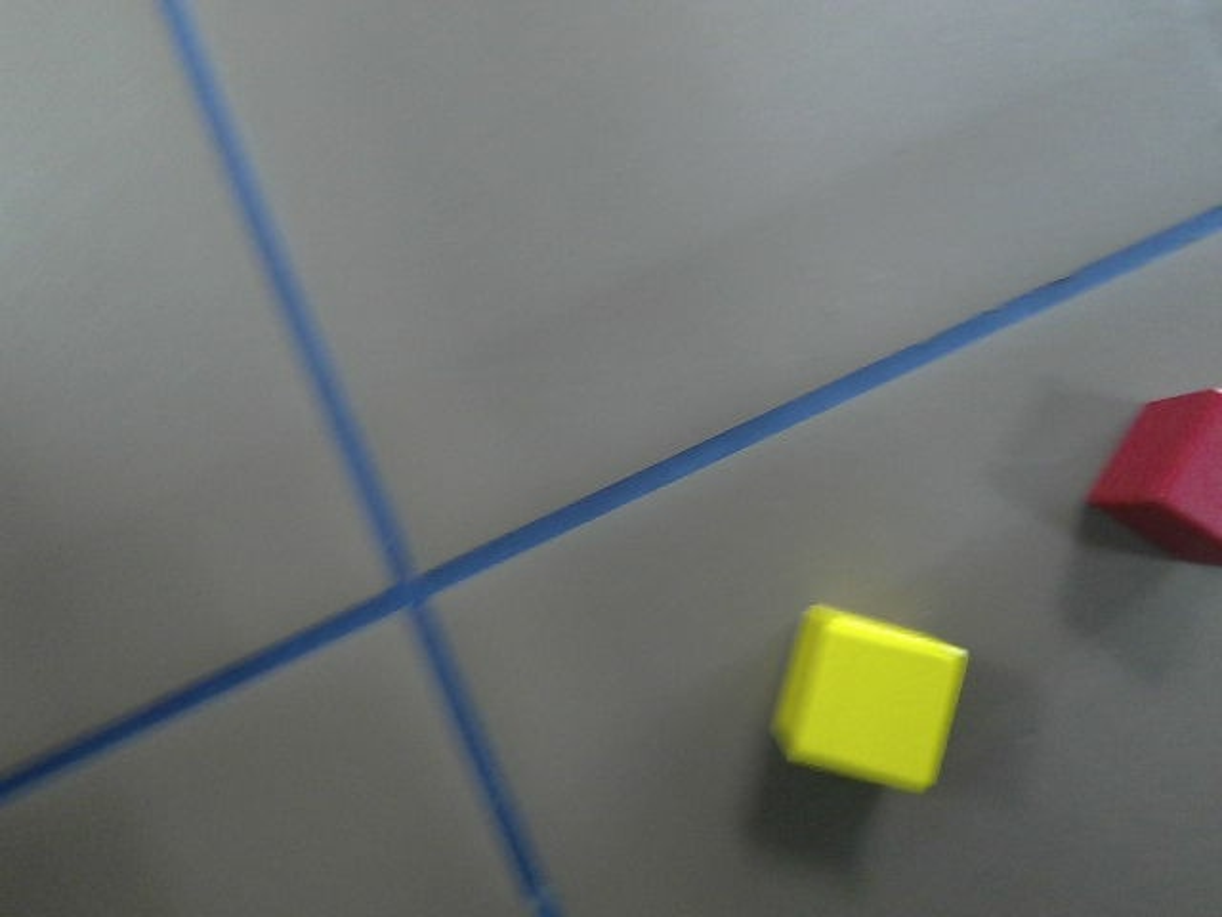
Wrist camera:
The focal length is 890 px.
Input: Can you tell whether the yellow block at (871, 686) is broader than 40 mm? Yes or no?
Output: yes
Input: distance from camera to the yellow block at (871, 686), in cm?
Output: The depth is 31.5 cm.
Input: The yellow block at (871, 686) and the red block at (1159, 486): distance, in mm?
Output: About 126 mm, straight-line.
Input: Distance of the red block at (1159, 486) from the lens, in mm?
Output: It's 318 mm away.
